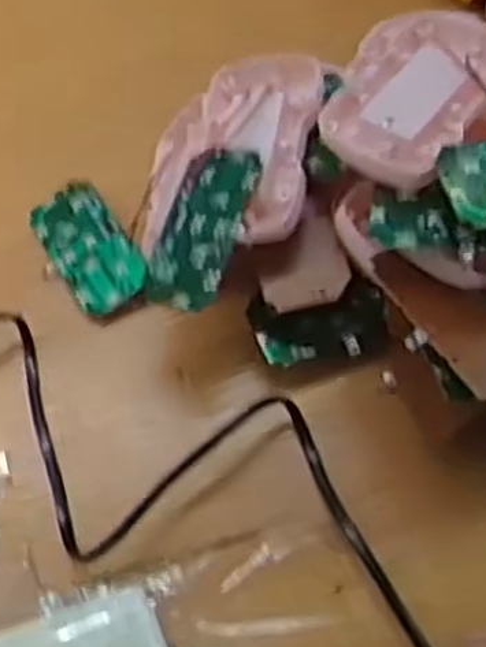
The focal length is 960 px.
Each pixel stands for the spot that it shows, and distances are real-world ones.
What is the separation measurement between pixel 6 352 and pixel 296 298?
141 millimetres

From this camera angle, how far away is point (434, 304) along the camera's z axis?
38.2 centimetres

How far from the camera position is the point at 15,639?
40.0cm

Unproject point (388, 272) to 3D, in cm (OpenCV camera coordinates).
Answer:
(5.8, -2.1, 38.8)

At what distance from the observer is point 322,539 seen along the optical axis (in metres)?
0.42

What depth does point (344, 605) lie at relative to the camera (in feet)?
1.35

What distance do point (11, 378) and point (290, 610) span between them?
0.525ft

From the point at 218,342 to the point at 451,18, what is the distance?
180 mm

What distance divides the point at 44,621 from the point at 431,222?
0.22 meters

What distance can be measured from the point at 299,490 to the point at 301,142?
151 millimetres

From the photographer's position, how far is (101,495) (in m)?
0.43

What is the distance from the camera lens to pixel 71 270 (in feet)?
1.53

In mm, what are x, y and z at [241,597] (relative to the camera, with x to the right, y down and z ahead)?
(-1, 113, 417)

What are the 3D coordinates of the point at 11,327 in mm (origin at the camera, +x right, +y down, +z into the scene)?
(-109, 2, 449)

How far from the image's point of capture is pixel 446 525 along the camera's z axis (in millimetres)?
455

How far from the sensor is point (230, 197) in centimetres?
40.0

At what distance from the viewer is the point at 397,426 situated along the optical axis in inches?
17.58

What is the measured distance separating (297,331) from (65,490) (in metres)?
0.13
